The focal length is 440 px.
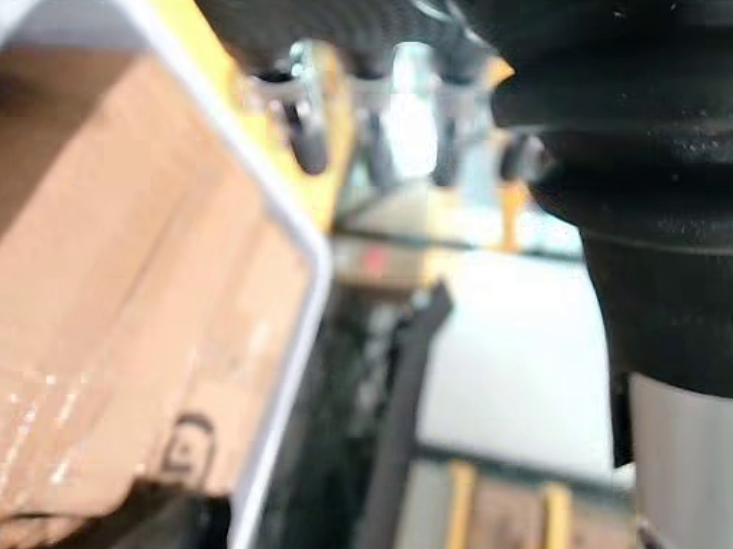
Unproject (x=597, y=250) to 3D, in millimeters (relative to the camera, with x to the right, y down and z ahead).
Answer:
(35, -4, 64)

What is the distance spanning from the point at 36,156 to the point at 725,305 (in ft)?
0.930

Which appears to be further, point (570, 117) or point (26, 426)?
point (26, 426)

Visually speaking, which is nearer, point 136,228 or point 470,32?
point 470,32

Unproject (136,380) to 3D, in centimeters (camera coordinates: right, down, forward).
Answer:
(-14.7, 6.8, 29.5)

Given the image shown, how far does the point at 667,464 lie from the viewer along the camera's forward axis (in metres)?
0.065

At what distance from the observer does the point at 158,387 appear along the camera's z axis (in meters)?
0.314

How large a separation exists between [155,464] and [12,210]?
0.202 meters

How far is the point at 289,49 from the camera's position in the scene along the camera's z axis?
101 mm

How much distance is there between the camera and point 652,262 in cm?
5.8

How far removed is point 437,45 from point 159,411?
31.4 cm

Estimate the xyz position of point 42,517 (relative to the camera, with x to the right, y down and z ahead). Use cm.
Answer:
(-17.2, 13.0, 24.8)

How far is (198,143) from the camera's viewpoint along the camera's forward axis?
1.023 ft

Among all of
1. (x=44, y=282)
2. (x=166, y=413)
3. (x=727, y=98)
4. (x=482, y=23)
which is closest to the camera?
(x=727, y=98)

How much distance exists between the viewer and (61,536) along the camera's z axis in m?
0.260

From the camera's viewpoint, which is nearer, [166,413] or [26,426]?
[26,426]

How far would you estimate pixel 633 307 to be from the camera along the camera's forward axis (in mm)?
63

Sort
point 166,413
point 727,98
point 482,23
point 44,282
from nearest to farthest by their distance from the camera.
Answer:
1. point 727,98
2. point 482,23
3. point 44,282
4. point 166,413

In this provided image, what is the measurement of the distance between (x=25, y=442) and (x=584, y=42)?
11.28 inches

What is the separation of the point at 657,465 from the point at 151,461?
13.53 inches

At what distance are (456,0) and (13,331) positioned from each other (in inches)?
9.57

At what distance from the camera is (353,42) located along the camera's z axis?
9.5cm

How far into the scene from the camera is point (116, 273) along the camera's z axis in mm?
265
